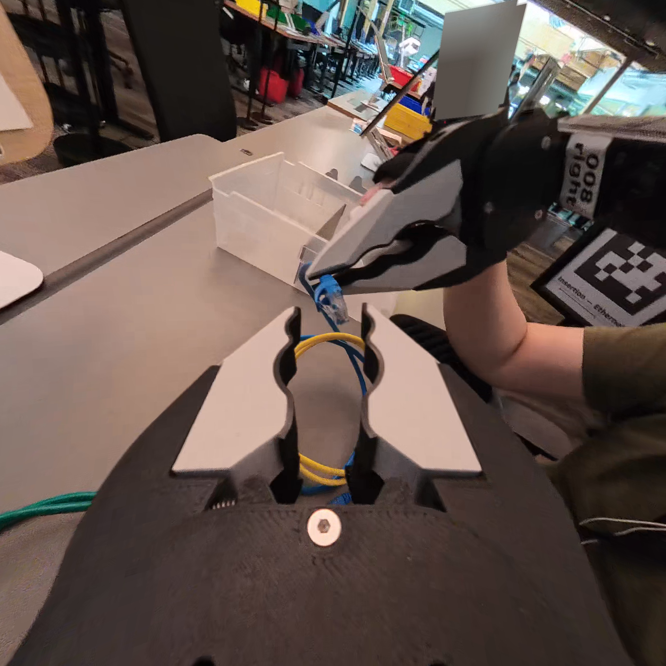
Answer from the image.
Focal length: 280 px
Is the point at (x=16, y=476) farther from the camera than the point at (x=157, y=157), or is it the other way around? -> The point at (x=157, y=157)
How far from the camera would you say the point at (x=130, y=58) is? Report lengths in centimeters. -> 286.9 centimeters
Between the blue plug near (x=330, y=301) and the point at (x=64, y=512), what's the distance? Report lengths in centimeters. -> 23.6 centimeters
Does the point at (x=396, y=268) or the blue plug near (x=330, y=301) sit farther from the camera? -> The point at (x=396, y=268)
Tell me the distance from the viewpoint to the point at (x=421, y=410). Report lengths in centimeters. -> 7.7 centimeters
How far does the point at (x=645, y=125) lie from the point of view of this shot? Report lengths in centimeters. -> 12.2 centimeters
